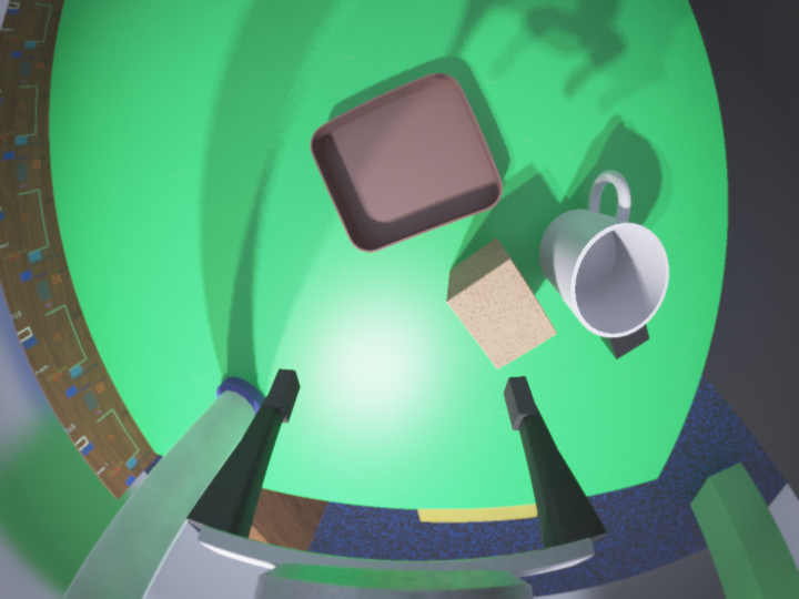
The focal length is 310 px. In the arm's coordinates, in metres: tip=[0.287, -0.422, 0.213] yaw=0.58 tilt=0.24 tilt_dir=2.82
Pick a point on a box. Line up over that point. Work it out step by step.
Box: pixel (497, 305)
Going straight down, the gripper lands at: (435, 264)
Gap right in the image ≈ 0.050 m
Gap up in the image ≈ -0.004 m
Image right, in the arm's axes = (cos(yaw), sin(yaw)) = (cos(0.58), sin(0.58)) = (0.836, 0.548)
Image up, in the arm's axes = (-sin(yaw), cos(yaw)) = (-0.548, 0.836)
Move = gap right × image right + gap up × image up = 0.050 × (0.836, 0.548) + (-0.004) × (-0.548, 0.836) = (0.044, 0.024) m
New position = tip + move = (0.287, -0.422) + (0.044, 0.024) = (0.331, -0.398) m
Distance to move = √(0.044² + 0.024²) = 0.050 m
Lined up already (within 0.02 m)? 0.050 ≥ 0.02, so no
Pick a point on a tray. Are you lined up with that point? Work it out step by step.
Tray: pixel (406, 163)
Going straight down, the gripper lands at: (435, 264)
Gap right in the image ≈ -0.031 m
Gap up in the image ≈ 0.093 m
Image right, in the arm's axes = (cos(yaw), sin(yaw)) = (cos(0.58), sin(0.58)) = (0.836, 0.548)
Image up, in the arm's axes = (-sin(yaw), cos(yaw)) = (-0.548, 0.836)
Move = gap right × image right + gap up × image up = -0.031 × (0.836, 0.548) + 0.093 × (-0.548, 0.836) = (-0.077, 0.061) m
New position = tip + move = (0.287, -0.422) + (-0.077, 0.061) = (0.210, -0.361) m
Distance to move = √((-0.077)² + 0.061²) = 0.098 m
Lined up (within 0.02 m)? 0.098 ≥ 0.02, so no
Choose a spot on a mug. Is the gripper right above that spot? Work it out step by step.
Mug: pixel (609, 267)
Going straight down, the gripper lands at: (435, 264)
Gap right in the image ≈ 0.174 m
Gap up in the image ≈ 0.016 m
Image right, in the arm's axes = (cos(yaw), sin(yaw)) = (cos(0.58), sin(0.58)) = (0.836, 0.548)
Image up, in the arm's axes = (-sin(yaw), cos(yaw)) = (-0.548, 0.836)
Move = gap right × image right + gap up × image up = 0.174 × (0.836, 0.548) + 0.016 × (-0.548, 0.836) = (0.137, 0.109) m
New position = tip + move = (0.287, -0.422) + (0.137, 0.109) = (0.424, -0.313) m
Distance to move = √(0.137² + 0.109²) = 0.175 m
Lined up (within 0.02 m)? 0.175 ≥ 0.02, so no
